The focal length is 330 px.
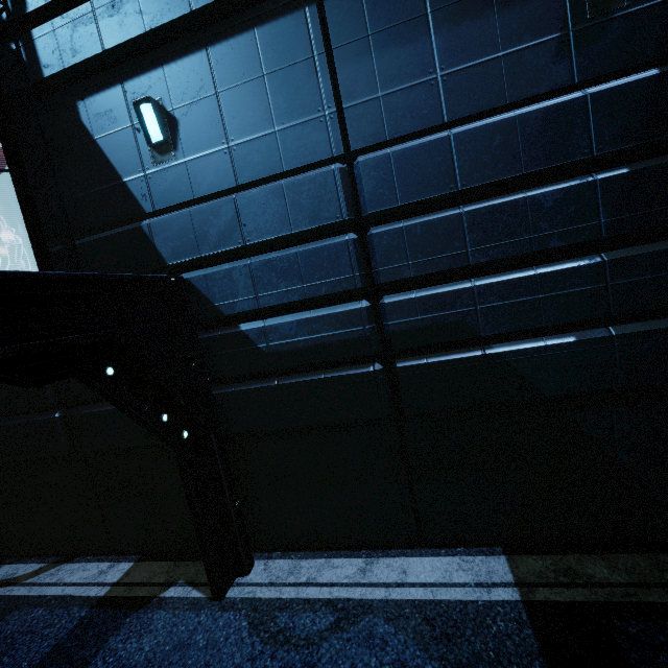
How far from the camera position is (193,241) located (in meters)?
5.07

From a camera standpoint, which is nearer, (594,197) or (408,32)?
(594,197)

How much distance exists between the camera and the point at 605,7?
3.82m

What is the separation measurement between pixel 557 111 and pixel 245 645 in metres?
7.62

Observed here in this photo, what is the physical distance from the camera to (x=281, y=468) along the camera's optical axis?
5.59 m

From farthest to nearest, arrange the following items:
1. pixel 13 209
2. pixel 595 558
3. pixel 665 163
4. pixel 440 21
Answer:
pixel 13 209, pixel 595 558, pixel 440 21, pixel 665 163

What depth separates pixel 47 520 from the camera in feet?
22.6

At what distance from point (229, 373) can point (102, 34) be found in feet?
17.3

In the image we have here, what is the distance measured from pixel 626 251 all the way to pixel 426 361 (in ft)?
8.83

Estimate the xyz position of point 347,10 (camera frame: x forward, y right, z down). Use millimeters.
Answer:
(4367, 171, -4224)

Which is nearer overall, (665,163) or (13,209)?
(665,163)

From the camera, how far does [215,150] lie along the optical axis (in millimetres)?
5004

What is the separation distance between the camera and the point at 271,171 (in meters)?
4.88

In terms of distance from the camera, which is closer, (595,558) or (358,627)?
(358,627)

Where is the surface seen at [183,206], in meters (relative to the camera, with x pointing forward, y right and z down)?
(5.41, -2.44, -2.07)

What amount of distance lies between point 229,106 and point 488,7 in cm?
356

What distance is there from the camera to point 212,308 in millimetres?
5168

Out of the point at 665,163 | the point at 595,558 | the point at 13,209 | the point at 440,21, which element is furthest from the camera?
the point at 13,209

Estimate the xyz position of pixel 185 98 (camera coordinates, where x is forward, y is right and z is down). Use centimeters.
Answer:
(498, -222, -351)

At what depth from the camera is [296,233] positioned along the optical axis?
474cm

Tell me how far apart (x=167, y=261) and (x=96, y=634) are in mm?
5655

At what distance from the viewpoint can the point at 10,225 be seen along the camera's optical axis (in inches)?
235

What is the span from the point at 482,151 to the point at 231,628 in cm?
710
